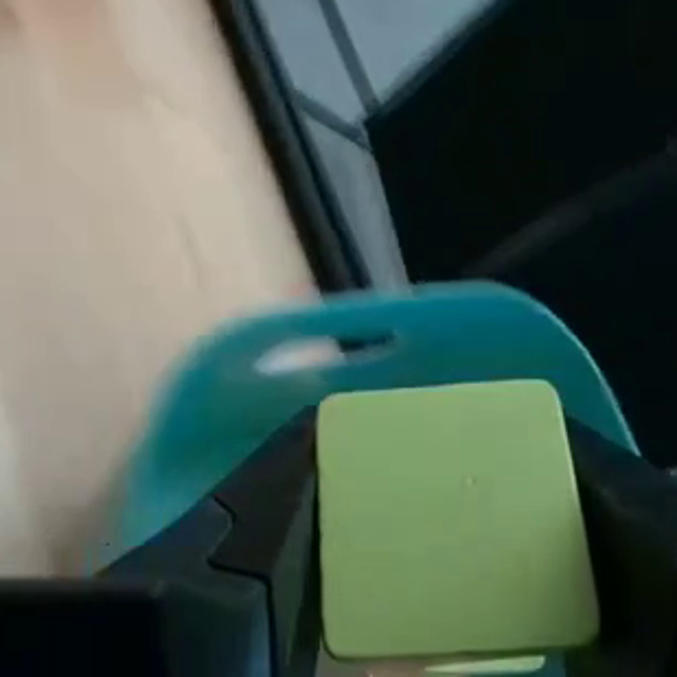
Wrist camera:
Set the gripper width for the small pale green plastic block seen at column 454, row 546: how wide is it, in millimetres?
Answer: About 30 millimetres.
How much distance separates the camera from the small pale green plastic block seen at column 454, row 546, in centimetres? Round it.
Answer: About 8 centimetres.
